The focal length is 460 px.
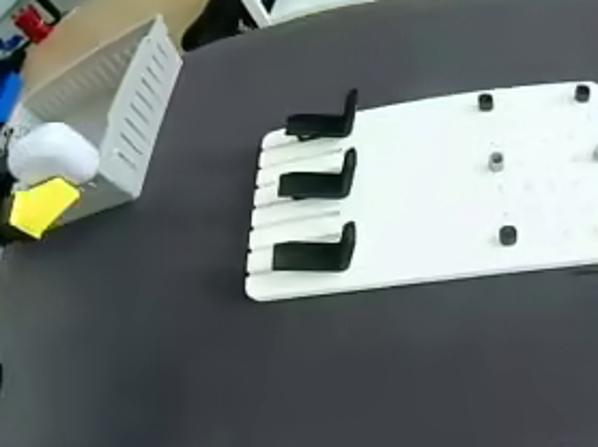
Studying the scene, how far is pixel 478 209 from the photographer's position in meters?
0.302

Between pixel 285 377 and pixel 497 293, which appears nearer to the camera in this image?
pixel 497 293

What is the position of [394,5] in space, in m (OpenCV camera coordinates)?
(0.089, -0.247, 0.460)

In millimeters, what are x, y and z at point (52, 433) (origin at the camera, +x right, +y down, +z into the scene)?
(-284, 202, 407)

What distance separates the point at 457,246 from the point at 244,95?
0.295m

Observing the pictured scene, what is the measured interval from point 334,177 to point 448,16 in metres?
0.230

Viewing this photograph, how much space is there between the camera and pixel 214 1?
6.329 ft

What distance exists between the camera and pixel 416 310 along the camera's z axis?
29.5 cm

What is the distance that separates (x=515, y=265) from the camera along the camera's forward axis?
0.273 m

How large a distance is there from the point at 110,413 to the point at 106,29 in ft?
10.258

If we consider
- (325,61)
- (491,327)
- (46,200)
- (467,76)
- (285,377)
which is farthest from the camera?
(325,61)

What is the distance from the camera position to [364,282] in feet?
1.031

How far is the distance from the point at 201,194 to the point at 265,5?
4.941 ft

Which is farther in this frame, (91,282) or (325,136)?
(91,282)

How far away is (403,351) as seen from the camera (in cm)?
28.6

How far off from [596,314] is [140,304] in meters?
0.382

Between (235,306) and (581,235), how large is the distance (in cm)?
26.5

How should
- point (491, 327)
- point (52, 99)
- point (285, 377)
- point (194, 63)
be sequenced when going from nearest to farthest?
point (491, 327)
point (285, 377)
point (194, 63)
point (52, 99)

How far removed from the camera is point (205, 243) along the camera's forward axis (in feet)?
1.332

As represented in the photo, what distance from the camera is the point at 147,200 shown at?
0.474m

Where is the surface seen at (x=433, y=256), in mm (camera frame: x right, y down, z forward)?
(91, 22, 301)

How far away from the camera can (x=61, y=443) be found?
39.5 cm

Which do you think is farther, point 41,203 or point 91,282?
point 91,282
